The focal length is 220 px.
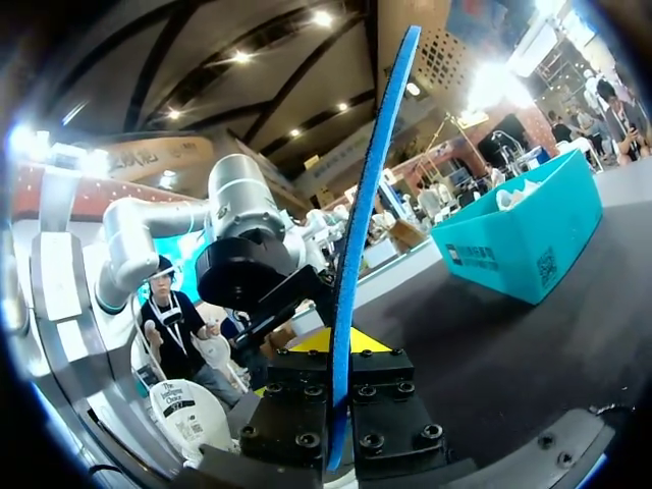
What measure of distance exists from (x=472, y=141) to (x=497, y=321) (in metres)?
6.609

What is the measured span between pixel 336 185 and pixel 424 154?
122.65 inches

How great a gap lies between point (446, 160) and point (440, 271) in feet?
21.446

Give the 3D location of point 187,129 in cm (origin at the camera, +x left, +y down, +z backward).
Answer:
(390.0, -307.9, -378.5)

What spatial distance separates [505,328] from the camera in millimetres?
210

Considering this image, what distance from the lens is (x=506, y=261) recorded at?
243mm

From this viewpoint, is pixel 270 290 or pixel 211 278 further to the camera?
pixel 270 290

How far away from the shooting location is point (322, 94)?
5041mm

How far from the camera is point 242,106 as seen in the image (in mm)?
4238

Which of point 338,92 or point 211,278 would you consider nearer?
point 211,278

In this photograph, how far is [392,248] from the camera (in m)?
1.353

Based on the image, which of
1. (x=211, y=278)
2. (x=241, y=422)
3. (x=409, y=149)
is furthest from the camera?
(x=409, y=149)

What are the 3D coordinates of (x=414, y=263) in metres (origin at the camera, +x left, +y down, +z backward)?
(-0.438, 0.077, -1.227)

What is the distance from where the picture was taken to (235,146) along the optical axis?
501.6 cm

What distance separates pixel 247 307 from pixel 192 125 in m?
6.057

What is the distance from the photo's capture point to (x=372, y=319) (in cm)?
59.4

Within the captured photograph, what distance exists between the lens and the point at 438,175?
5.997m

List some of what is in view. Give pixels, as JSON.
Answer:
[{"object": "insole", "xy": [370, 204]}]
